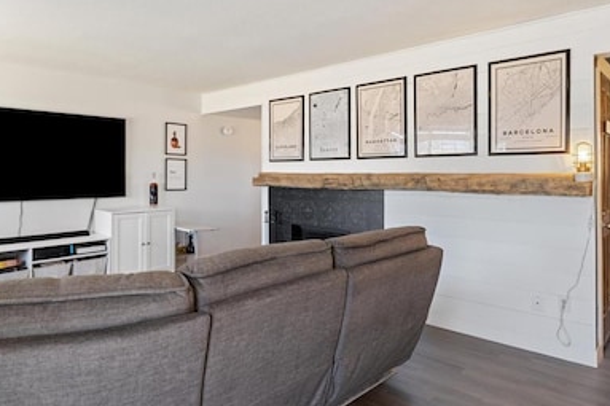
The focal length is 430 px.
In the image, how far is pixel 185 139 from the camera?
223 inches

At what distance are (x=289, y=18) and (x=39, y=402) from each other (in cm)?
272

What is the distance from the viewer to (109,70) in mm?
4421

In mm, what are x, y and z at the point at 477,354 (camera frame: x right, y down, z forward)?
(1215, 1073, 3366)

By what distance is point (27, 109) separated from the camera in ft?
13.7

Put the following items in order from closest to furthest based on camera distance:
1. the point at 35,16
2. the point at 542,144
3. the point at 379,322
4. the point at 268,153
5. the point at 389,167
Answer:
the point at 379,322
the point at 35,16
the point at 542,144
the point at 389,167
the point at 268,153

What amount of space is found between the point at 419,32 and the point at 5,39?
11.1 ft

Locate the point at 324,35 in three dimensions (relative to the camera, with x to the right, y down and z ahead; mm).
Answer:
(143, -1370, 3477)

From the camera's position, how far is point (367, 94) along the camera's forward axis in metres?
4.32

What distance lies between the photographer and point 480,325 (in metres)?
3.75

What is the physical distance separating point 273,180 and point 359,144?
3.75 ft

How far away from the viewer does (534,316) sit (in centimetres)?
349

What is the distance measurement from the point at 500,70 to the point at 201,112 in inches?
150

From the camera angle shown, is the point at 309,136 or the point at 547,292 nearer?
the point at 547,292

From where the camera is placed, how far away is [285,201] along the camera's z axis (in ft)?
16.6

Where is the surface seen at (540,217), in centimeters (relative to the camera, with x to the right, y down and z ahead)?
(173, 9, 346)

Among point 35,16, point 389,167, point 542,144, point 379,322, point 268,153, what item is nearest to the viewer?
point 379,322

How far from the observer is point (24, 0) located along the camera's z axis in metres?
2.51

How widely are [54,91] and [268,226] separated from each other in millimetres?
2834

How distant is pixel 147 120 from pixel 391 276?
4052 millimetres

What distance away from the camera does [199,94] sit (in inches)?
229

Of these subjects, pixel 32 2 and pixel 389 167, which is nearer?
pixel 32 2

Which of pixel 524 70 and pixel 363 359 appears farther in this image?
pixel 524 70
